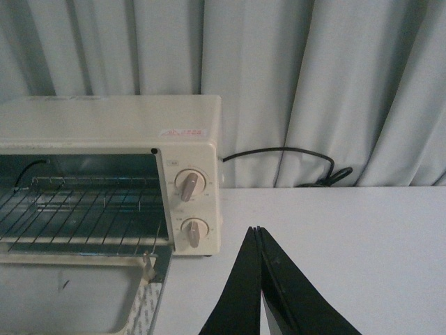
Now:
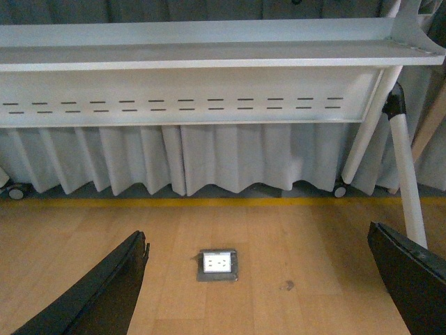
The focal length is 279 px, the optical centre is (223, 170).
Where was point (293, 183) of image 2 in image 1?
hidden
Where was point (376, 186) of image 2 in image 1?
hidden
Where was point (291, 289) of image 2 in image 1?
hidden
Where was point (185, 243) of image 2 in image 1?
hidden
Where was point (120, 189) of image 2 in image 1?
hidden
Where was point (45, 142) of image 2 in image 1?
hidden
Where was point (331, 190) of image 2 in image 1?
hidden
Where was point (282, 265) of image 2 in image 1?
hidden
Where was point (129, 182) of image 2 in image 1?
hidden
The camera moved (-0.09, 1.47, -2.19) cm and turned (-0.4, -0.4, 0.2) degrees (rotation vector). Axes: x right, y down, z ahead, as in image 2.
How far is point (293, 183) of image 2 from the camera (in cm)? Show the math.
Same point in image 1: hidden, so can't triangulate
Depth ≈ 110.0 cm
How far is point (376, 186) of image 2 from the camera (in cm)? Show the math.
Same point in image 1: hidden, so can't triangulate
Depth ≈ 109.2 cm
